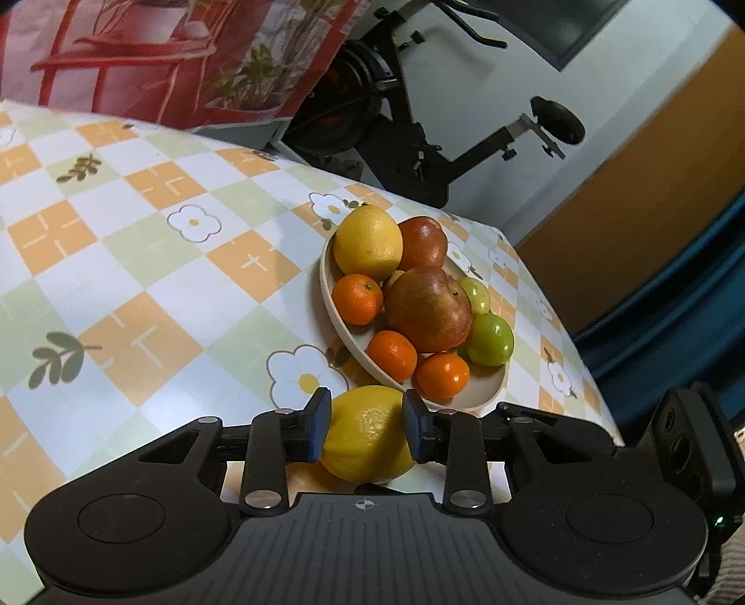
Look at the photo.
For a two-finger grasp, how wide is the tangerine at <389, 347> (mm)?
37 mm
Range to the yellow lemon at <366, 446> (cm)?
15.4 cm
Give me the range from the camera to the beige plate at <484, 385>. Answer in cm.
28.8 cm
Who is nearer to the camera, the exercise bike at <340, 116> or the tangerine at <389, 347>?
The tangerine
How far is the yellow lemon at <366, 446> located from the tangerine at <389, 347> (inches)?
3.5 in
